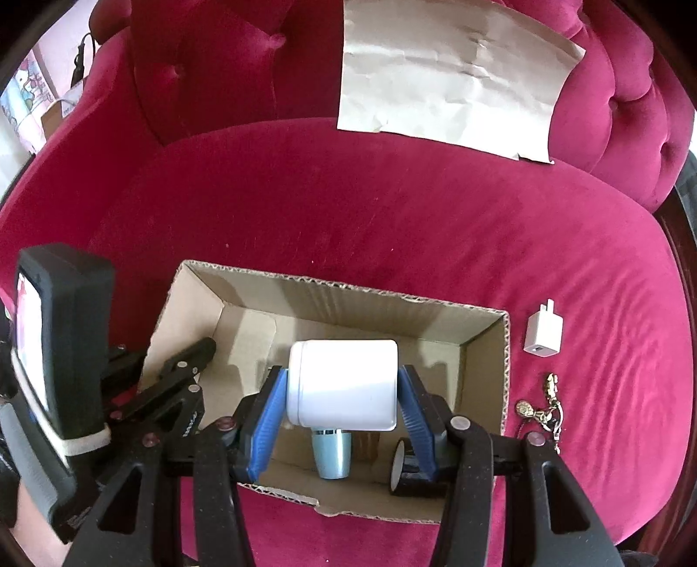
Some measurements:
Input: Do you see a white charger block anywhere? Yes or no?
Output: Yes.
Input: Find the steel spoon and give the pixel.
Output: Not in view.
